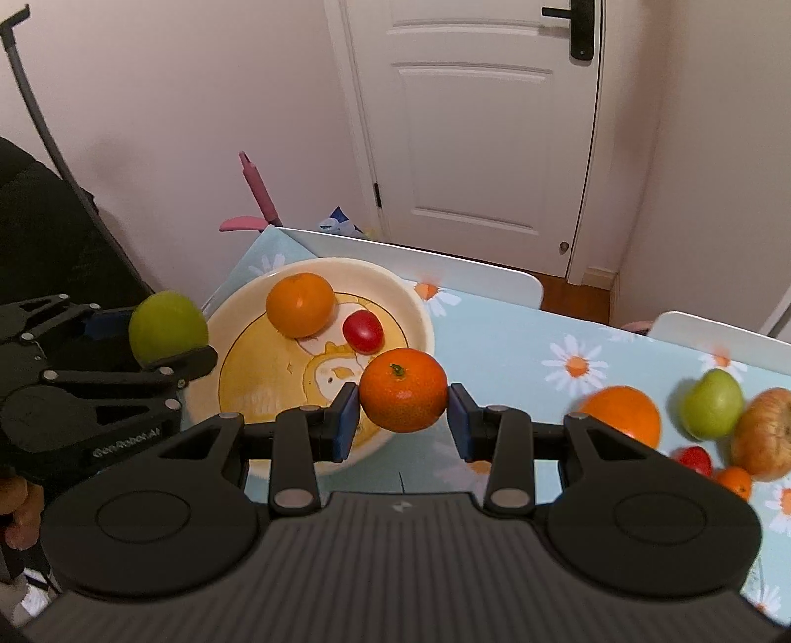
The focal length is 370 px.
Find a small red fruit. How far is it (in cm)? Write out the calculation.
Location: (363, 332)
Endpoints: (346, 342), (381, 324)
Size in the image = sqrt((381 - 346)^2 + (342 - 324)^2) = 39 px
Real size ≈ 3.0 cm
Distance = focal length * real size / size in the image = 370 * 3.0 / 39 = 28.5 cm
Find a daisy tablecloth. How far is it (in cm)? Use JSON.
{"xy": [509, 342], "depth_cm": 28.8}
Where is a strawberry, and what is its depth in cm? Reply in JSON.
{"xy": [695, 459], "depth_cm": 17.2}
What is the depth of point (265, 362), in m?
0.296
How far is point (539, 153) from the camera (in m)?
1.017
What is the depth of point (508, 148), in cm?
105.5
